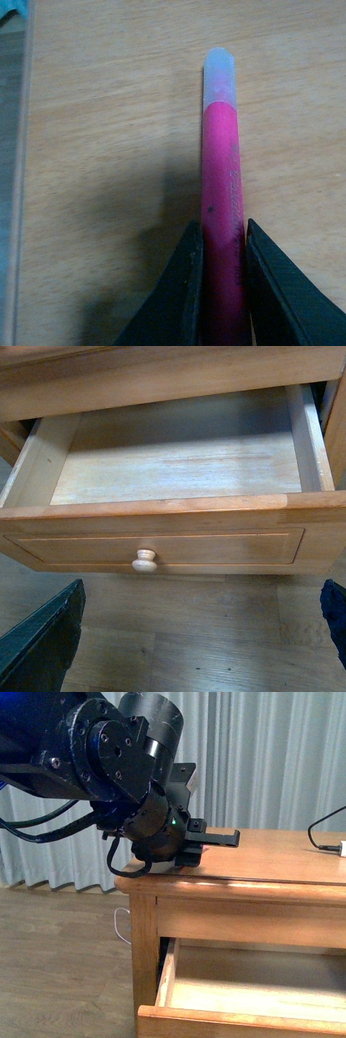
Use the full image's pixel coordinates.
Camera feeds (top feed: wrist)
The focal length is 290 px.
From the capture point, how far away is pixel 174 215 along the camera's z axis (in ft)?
0.385

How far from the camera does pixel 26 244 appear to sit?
0.117m

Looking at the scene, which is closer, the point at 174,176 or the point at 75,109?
the point at 174,176

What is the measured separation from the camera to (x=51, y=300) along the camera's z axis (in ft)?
0.344

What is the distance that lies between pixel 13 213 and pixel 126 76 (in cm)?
9.0

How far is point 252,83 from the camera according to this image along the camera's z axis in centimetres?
15.2

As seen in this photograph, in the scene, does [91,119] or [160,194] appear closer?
[160,194]

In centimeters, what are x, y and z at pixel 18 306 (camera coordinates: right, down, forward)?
(-5.5, 4.8, 10.5)

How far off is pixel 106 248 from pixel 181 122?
0.069m

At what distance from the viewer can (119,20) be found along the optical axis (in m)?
0.190

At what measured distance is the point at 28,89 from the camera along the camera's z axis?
0.529ft

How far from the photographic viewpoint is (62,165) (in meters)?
0.134

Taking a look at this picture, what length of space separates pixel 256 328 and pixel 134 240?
0.178ft

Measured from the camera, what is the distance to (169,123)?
142mm

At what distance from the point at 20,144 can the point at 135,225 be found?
73mm

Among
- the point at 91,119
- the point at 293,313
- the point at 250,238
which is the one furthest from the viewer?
the point at 91,119

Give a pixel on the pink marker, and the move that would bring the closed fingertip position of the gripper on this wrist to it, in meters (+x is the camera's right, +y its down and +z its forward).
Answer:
(217,174), offset (-0.001, -0.020, 0.000)

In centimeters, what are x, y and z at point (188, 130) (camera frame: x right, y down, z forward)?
(0.8, -2.0, 13.9)
